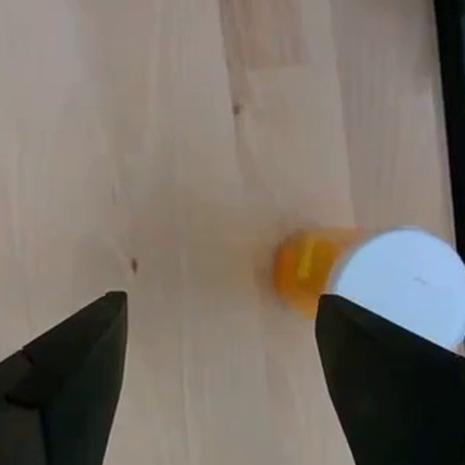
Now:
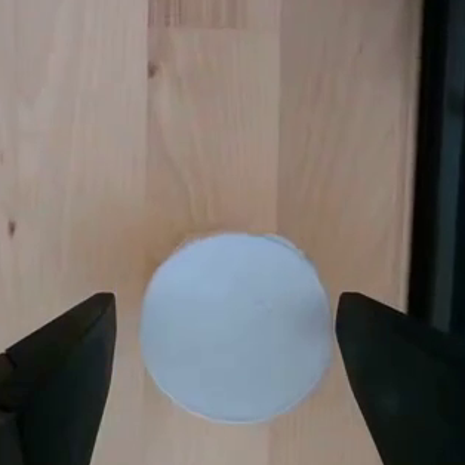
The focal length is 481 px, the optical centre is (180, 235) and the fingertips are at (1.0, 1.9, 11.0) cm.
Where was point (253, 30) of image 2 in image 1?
[314, 63]
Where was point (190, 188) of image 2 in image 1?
[281, 203]
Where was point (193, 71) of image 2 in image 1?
[270, 105]
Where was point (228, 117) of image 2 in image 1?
[304, 139]
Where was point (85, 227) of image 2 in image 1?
[198, 252]
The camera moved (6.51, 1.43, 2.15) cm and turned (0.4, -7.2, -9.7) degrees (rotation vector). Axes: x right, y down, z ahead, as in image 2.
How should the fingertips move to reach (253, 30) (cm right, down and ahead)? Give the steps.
Same point in image 1: (314, 63)
Lens distortion: small
Corrected for the turn = (314, 63) rotated by (-0.4, 7.2, 9.7) degrees = (410, 90)
Parallax in x = 410 - 253 = 157 px
Pixels from centre = 410 - 180 = 230 px
Depth = (focal length * move right - pixels from centre * move ahead) / parallax = (481 * 6.51 - 230 * 2.15) / 157 = (3131.31 - 494.5) / 157 = 2636.81 / 157 = 16.8 cm
Right of the camera = (x - centre x) * depth / focal length = (253 - 180) * 16.8 / 481 = 2.5 cm
Down from the camera = (y - centre y) * depth / focal length = (30 - 235) * 16.8 / 481 = -7.2 cm
Offset = (right, down, depth) - fingertips = (2.5, -7.2, 16.8) - (1.0, 1.9, 11.0) = (1.5, -9.1, 5.8) cm
Between the fingers? no
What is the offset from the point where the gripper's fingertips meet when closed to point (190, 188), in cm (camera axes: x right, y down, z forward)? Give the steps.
Same point in image 1: (281, 203)
Lens distortion: small
Corrected for the turn = (281, 203) rotated by (-0.4, 7.2, 9.7) degrees = (350, 229)
Parallax in x = 350 - 190 = 160 px
Pixels from centre = 350 - 180 = 170 px
Depth = (focal length * move right - pixels from centre * move ahead) / parallax = (481 * 6.51 - 170 * 2.15) / 160 = (3131.31 - 365.5) / 160 = 2765.81 / 160 = 17.3 cm
Right of the camera = (x - centre x) * depth / focal length = (190 - 180) * 17.3 / 481 = 0.4 cm
Down from the camera = (y - centre y) * depth / focal length = (188 - 235) * 17.3 / 481 = -1.7 cm
Offset = (right, down, depth) - fingertips = (0.4, -1.7, 17.3) - (1.0, 1.9, 11.0) = (-0.6, -3.6, 6.3) cm
Between the fingers? no
